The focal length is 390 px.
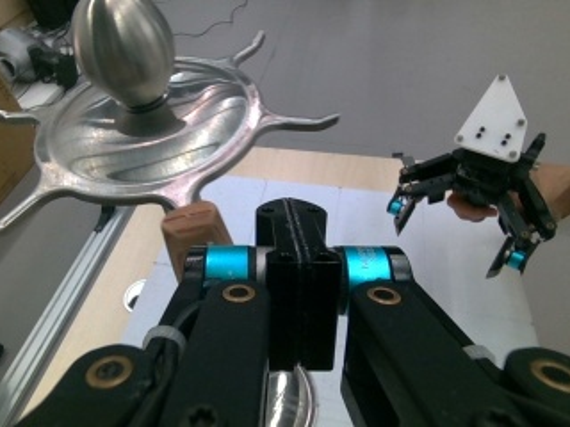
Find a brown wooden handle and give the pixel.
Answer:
[195, 233]

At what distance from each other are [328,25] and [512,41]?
3.252ft

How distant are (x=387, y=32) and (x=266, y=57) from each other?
28.69 inches

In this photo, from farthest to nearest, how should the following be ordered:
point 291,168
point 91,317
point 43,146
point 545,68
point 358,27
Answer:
point 358,27 → point 545,68 → point 291,168 → point 91,317 → point 43,146

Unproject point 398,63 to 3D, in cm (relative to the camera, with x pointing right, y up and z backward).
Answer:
(58.2, 78.4, -206.9)

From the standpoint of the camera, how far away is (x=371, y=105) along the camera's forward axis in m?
1.835

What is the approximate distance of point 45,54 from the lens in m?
1.952

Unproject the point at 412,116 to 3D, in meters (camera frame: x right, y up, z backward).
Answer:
(0.559, 0.431, -1.773)

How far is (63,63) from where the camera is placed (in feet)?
6.283

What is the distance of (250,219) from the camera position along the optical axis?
0.611 metres

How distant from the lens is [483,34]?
2.232 m

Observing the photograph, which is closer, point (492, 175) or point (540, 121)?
point (492, 175)

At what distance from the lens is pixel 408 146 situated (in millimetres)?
1647

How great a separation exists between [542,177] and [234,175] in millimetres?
448

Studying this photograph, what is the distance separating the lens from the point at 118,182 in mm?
125

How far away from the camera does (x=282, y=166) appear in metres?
0.707

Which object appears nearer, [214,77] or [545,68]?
[214,77]

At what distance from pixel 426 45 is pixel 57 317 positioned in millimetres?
2195
